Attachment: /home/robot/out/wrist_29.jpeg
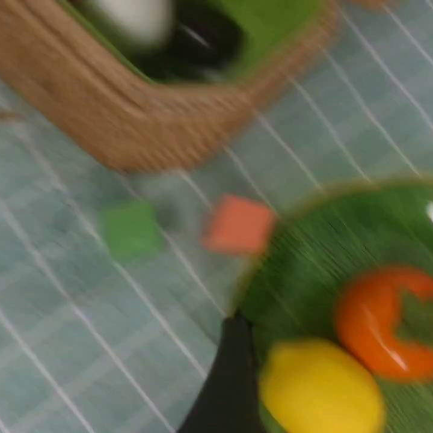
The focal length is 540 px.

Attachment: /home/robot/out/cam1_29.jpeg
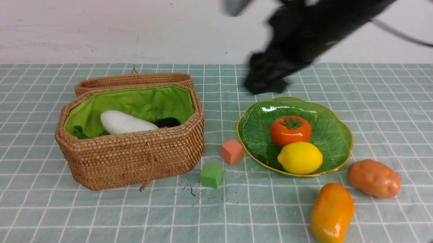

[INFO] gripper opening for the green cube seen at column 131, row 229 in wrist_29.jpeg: 4.0 centimetres
